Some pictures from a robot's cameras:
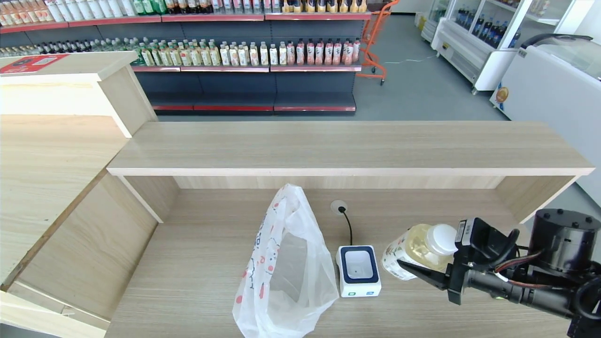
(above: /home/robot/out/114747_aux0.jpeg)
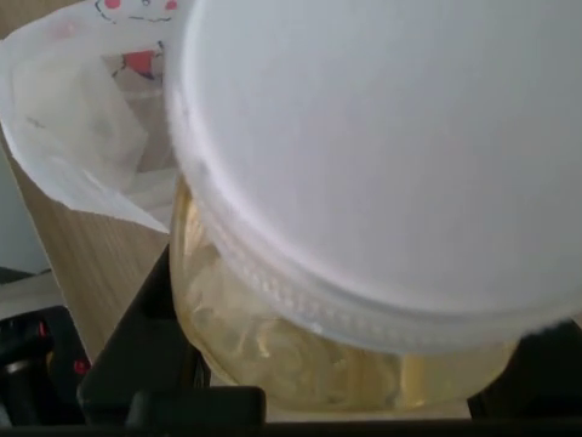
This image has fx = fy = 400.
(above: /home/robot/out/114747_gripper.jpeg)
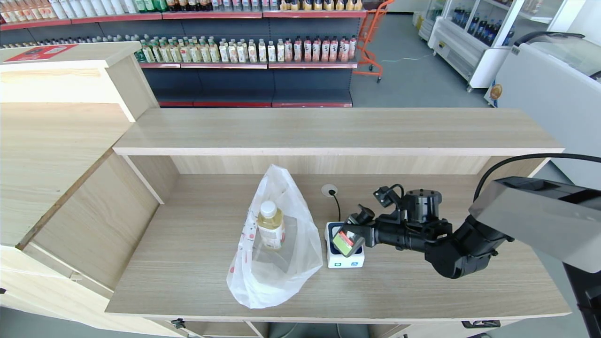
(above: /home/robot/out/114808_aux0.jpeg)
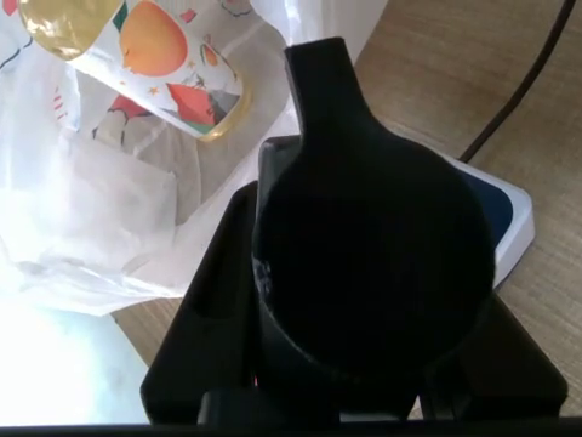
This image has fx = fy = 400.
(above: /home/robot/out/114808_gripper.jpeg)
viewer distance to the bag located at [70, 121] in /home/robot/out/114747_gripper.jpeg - 0.360 meters.
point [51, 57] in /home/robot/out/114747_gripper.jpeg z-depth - 0.320 meters.
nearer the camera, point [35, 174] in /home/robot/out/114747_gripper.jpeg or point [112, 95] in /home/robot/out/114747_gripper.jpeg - Point [35, 174] in /home/robot/out/114747_gripper.jpeg.
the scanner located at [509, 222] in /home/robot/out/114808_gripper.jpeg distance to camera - 0.145 meters.
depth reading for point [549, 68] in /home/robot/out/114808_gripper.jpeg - 0.217 meters.
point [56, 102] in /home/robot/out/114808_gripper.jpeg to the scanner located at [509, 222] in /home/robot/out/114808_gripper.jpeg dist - 0.287 meters.
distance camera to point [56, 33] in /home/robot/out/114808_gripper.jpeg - 0.203 meters.
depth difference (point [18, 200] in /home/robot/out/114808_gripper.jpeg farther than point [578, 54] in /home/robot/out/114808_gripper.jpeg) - 0.058 meters.
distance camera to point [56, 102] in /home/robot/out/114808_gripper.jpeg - 0.273 meters.
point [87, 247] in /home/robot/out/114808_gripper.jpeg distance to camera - 0.277 meters.
